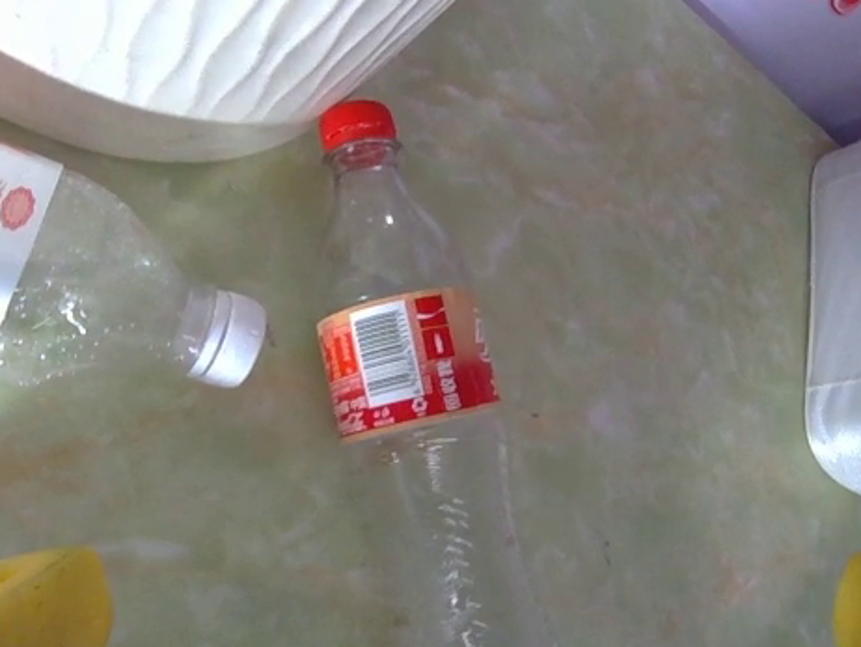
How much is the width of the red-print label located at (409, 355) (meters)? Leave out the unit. 0.056
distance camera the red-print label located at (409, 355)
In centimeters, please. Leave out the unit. 25.0
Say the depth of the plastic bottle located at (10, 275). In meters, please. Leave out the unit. 0.191
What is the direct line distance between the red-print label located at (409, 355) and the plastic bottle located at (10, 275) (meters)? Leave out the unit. 0.120
